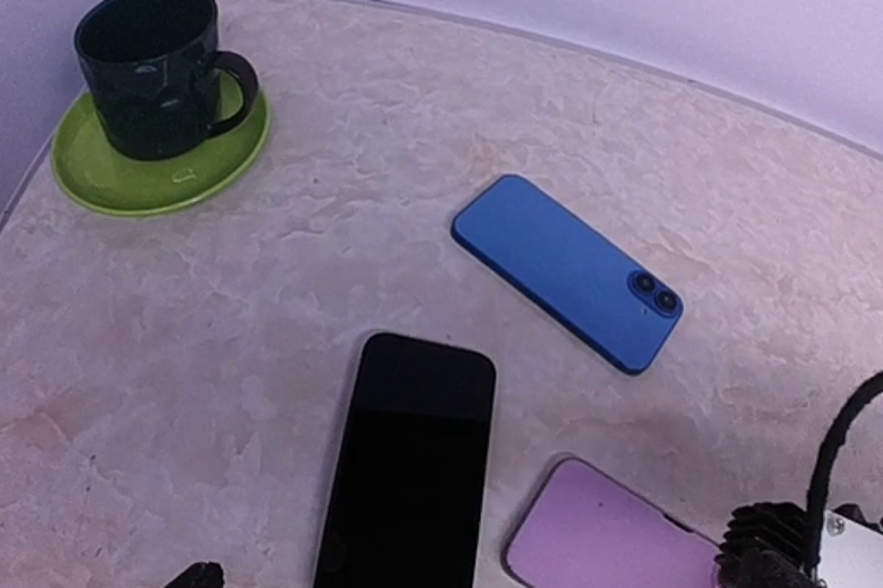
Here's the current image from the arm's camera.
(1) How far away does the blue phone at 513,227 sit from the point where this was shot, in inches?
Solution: 14.6 inches
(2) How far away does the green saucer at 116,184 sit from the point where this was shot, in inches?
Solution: 12.9 inches
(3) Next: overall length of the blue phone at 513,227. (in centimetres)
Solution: 14.5 centimetres
